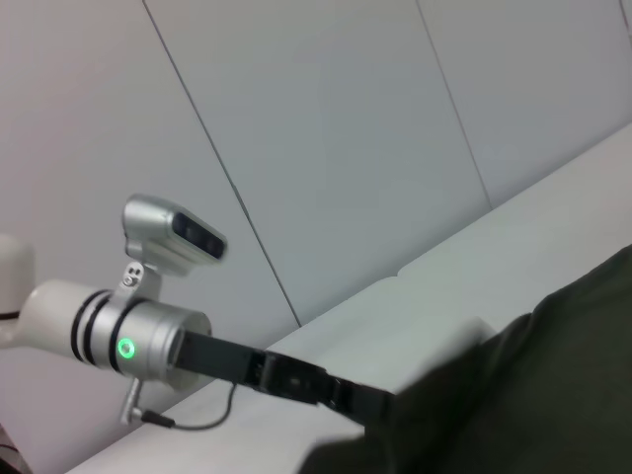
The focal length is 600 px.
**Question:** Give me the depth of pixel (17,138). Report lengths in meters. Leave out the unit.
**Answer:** 0.731

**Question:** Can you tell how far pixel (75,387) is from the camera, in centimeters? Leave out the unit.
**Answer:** 79.1

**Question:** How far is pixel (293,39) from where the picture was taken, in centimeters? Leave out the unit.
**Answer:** 85.2

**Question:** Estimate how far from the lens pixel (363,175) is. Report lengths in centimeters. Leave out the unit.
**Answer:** 91.7

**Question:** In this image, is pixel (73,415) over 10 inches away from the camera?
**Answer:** Yes

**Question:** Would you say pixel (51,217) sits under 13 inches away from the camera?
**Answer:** No

